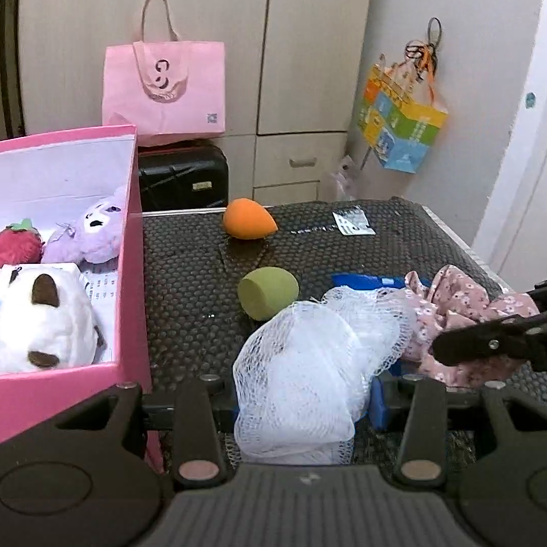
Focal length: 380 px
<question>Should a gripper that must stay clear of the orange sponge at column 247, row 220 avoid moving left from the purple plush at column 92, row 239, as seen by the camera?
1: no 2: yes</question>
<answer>1</answer>
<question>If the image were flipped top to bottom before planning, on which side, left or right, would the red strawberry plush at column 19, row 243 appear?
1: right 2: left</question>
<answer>2</answer>
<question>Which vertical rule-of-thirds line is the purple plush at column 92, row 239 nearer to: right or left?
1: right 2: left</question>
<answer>2</answer>
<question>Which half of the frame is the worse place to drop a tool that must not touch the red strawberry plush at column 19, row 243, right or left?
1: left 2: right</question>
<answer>1</answer>
